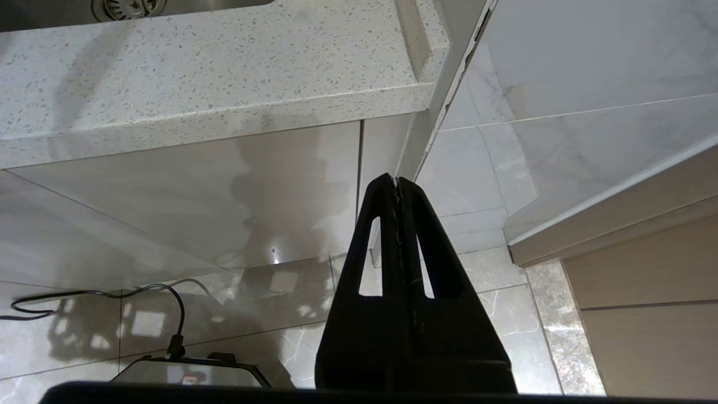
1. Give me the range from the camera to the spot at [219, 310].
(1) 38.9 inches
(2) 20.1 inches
1
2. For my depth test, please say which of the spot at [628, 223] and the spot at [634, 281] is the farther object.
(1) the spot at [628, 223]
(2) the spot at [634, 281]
2
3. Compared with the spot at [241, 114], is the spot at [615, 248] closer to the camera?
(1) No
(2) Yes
1
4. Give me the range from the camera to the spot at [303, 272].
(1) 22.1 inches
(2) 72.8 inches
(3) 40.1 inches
3
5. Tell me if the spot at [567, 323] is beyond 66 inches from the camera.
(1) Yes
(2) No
2
